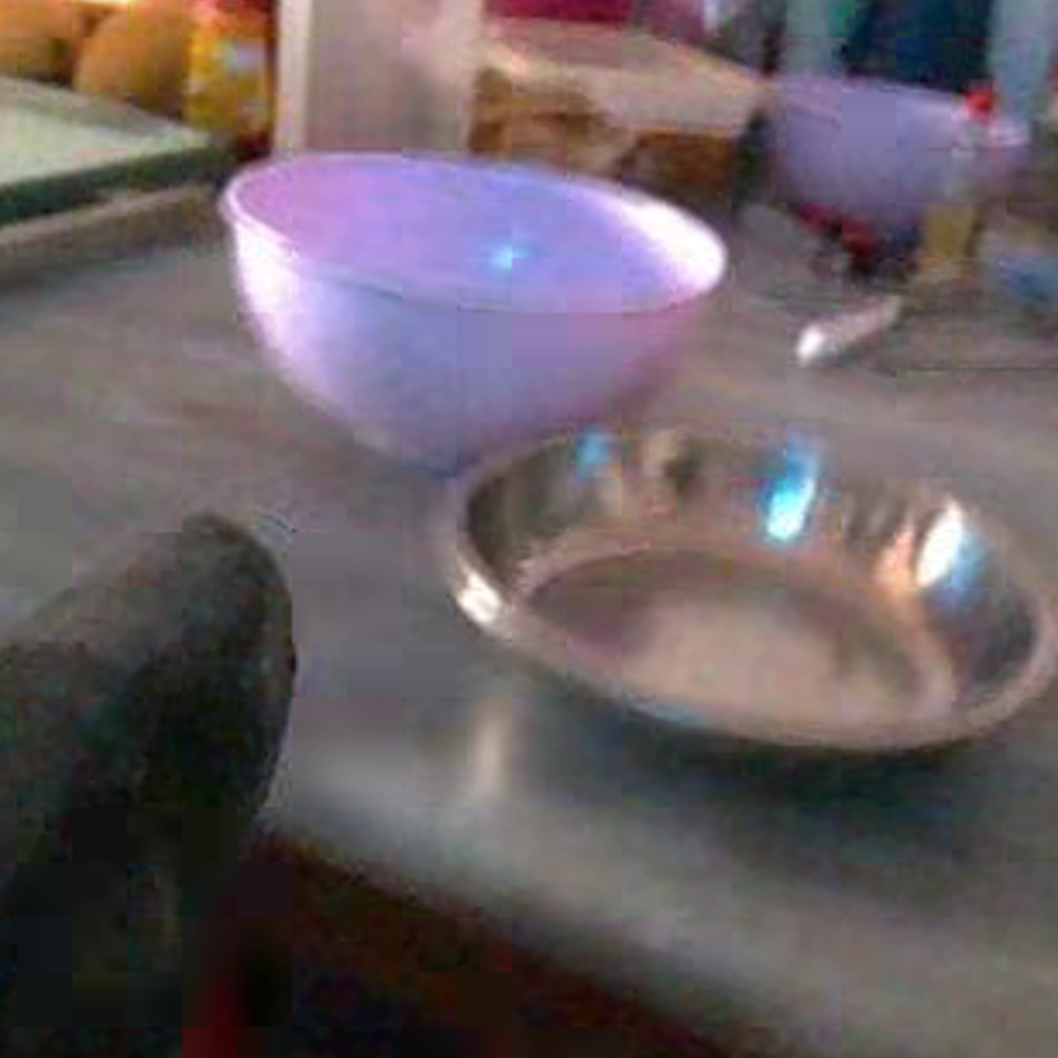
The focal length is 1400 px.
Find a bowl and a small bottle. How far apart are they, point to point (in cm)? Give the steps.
Bowl: at (465, 307), depth ≈ 32.9 cm
Small bottle: at (953, 214), depth ≈ 63.9 cm
Offset across the image ≈ 21.0 cm
Depth offset = 63.9 - 32.9 = 31.0 cm
Straight-line distance = √(offset across the image² + depth offset²) = √(21.0² + 31.0²) = 37.4 cm
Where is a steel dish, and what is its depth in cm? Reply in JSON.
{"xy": [747, 592], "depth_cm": 34.0}
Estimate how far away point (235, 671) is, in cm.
8.3
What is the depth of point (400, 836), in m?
0.260
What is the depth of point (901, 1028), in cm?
23.4
